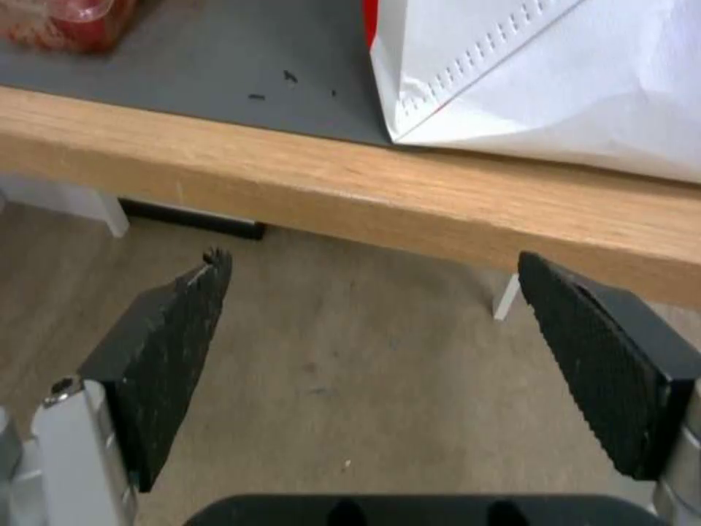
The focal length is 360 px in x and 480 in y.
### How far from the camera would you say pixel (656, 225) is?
About 15.6 centimetres.

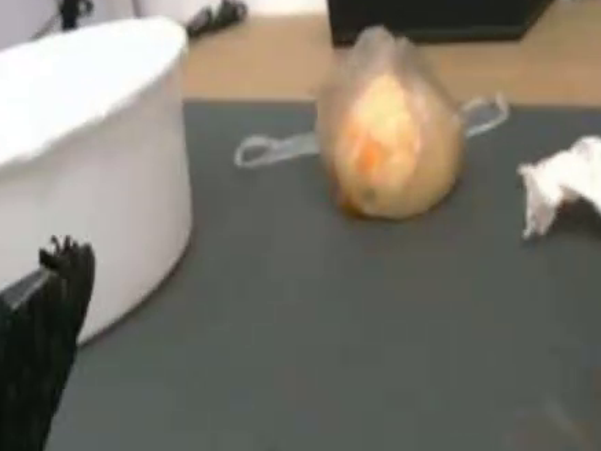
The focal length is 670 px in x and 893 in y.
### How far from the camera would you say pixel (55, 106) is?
About 46.9 centimetres.

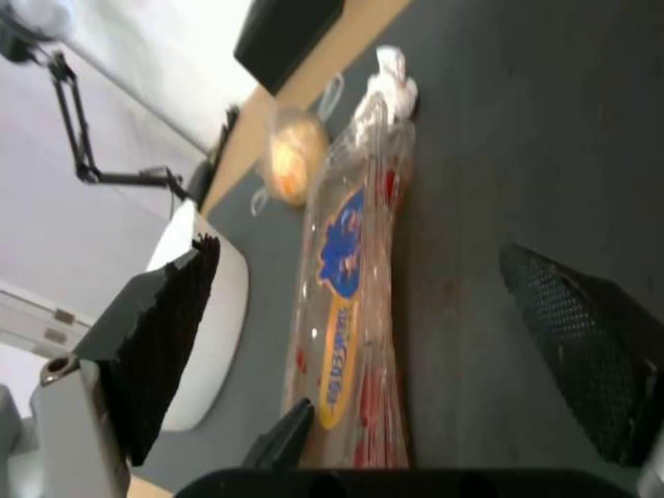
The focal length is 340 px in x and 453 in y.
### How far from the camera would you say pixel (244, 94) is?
About 82.4 centimetres.

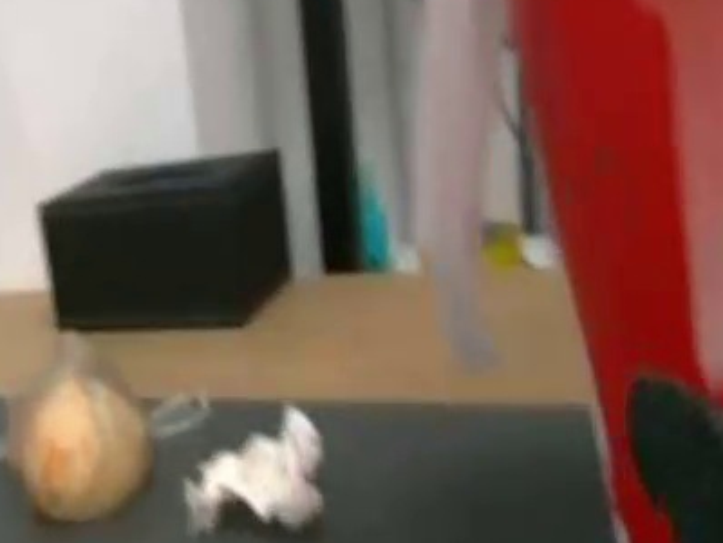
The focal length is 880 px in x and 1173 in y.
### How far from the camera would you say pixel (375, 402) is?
About 55.2 centimetres.

